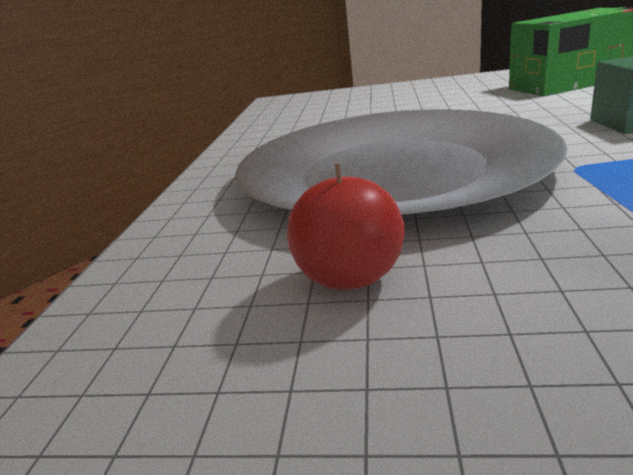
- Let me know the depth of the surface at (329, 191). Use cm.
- 24.0 cm
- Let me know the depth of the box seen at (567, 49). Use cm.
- 55.7 cm
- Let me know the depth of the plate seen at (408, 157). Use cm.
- 42.8 cm
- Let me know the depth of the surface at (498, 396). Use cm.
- 18.4 cm
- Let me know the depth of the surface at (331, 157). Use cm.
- 45.9 cm
